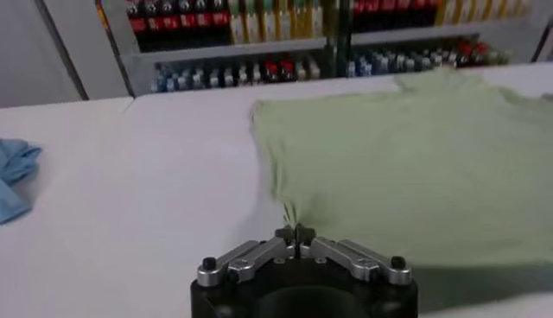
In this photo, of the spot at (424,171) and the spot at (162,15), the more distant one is the spot at (162,15).
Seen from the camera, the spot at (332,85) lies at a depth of 68.0 centimeters.
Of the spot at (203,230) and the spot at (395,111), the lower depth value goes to the spot at (203,230).
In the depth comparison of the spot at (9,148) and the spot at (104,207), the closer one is the spot at (104,207).
